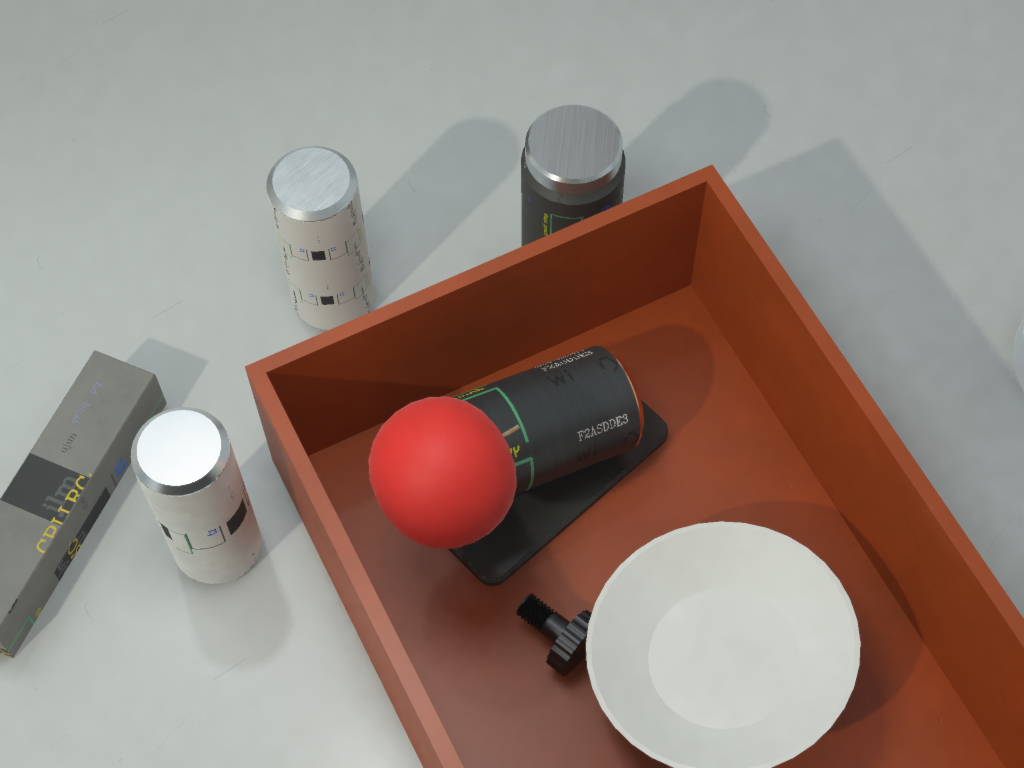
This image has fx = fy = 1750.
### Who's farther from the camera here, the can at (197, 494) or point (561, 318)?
Point (561, 318)

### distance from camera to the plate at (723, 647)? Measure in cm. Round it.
99 cm

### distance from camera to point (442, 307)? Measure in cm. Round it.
101 cm

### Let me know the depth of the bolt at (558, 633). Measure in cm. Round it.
100 cm

